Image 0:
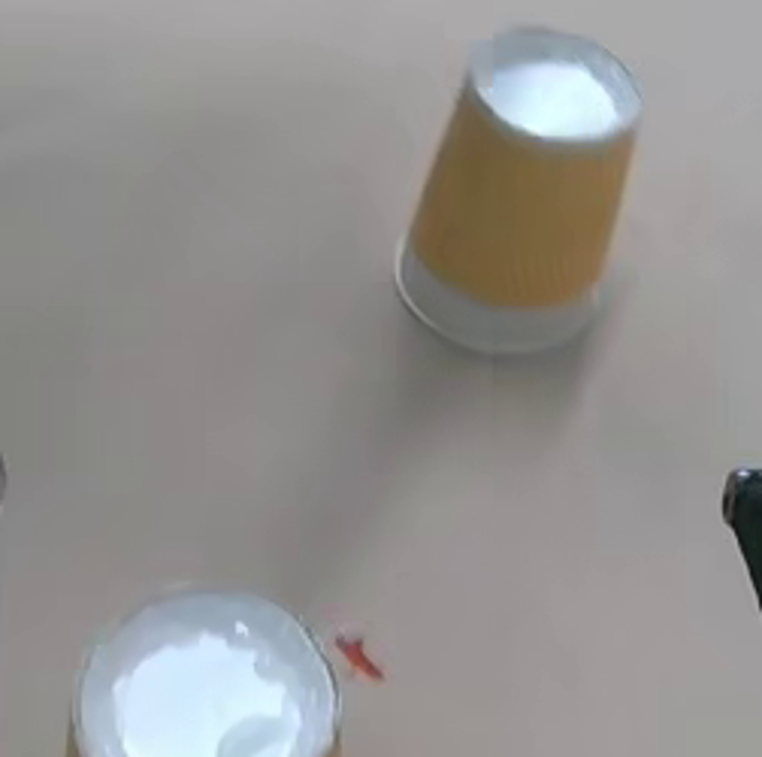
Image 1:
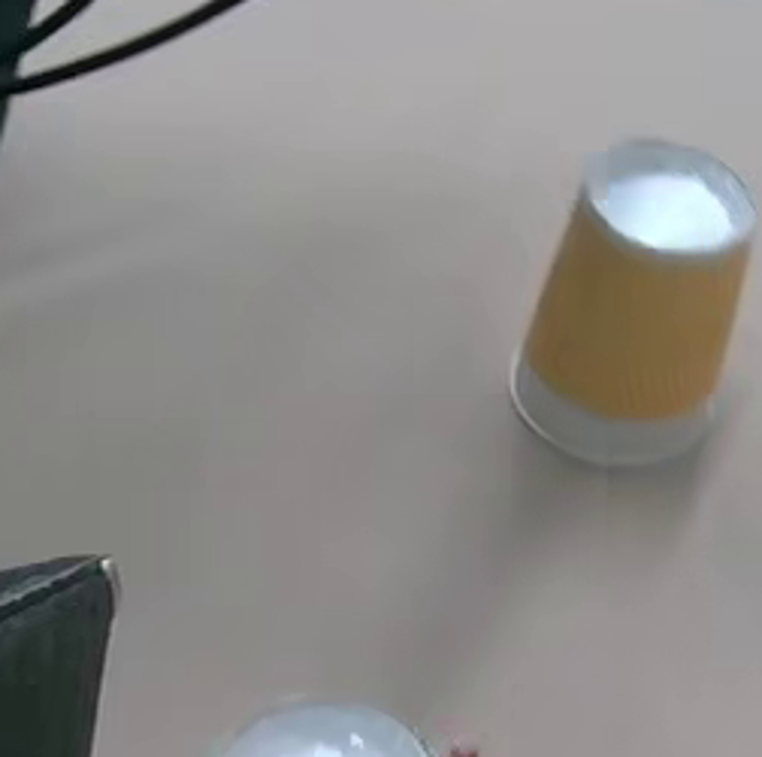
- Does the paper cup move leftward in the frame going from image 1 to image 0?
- Yes.
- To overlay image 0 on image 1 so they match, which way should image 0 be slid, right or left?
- Right.
